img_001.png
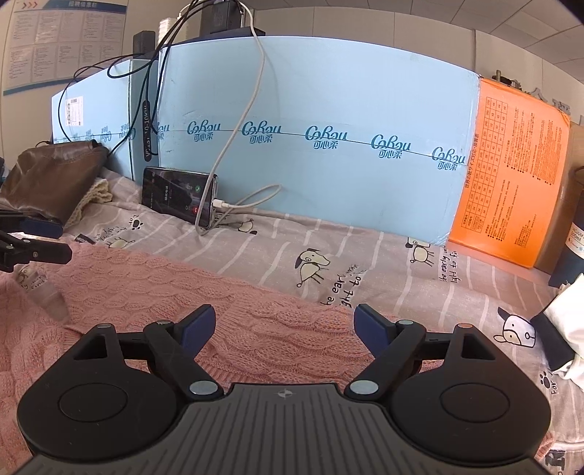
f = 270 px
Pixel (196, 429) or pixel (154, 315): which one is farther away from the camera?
Looks like pixel (154, 315).

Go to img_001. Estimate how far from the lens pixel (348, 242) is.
I'd say 36.2cm.

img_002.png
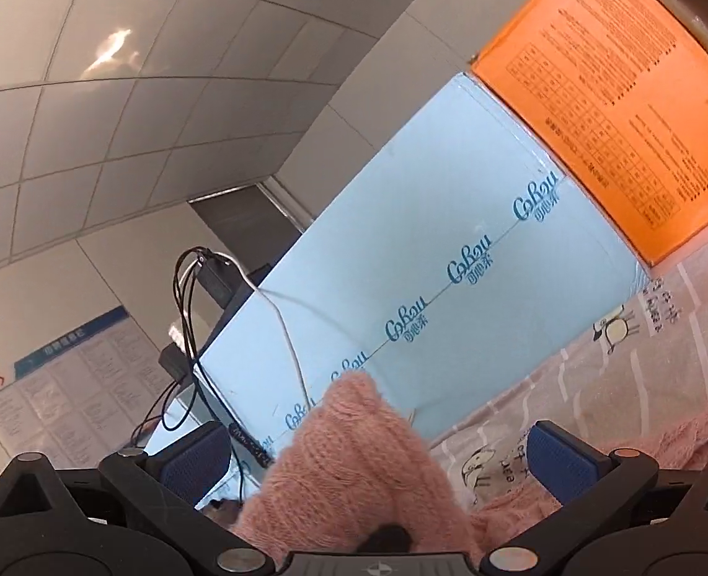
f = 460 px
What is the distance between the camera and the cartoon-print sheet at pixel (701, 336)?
The camera is 22.2cm from the cartoon-print sheet at pixel (701, 336).

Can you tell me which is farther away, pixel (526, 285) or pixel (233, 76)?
It would be pixel (233, 76).

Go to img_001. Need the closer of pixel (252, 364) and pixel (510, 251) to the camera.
Should be pixel (252, 364).

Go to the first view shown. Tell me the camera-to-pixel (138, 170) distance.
The camera is 45.0cm from pixel (138, 170).

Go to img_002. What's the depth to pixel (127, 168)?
Estimated at 274.9cm.

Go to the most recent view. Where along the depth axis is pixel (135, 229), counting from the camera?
I'd say 324.2cm.

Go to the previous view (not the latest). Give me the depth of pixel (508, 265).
Roughly 34.5cm.

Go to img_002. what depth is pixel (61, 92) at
Around 178.3cm.

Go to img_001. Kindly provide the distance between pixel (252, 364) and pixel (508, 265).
About 44.5cm.

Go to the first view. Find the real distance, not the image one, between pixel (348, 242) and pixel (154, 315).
My estimate is 26.0cm.

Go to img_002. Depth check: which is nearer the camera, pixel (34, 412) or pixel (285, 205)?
Pixel (34, 412), it seems.

